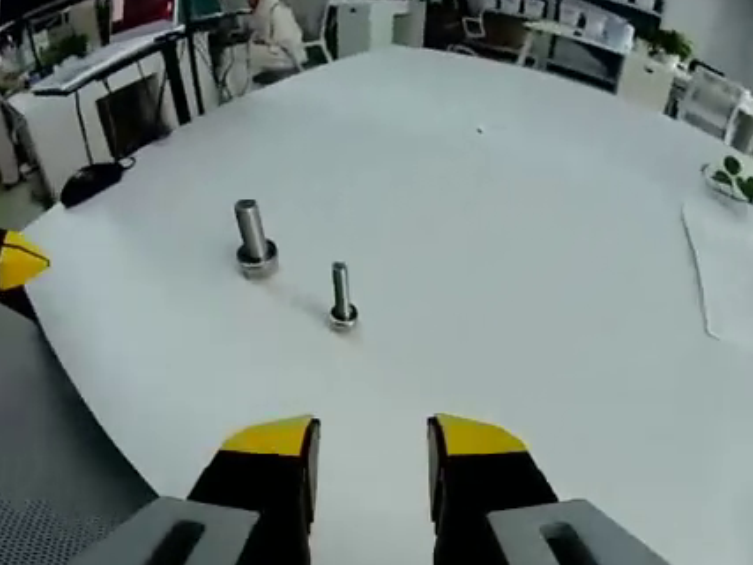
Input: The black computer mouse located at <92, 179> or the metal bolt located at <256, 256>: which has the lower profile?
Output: the black computer mouse
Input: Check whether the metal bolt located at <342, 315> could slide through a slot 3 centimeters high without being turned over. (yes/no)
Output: no
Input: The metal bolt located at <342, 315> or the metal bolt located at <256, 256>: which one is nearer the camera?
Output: the metal bolt located at <342, 315>
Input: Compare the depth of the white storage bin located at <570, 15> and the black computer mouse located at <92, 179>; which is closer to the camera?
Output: the black computer mouse
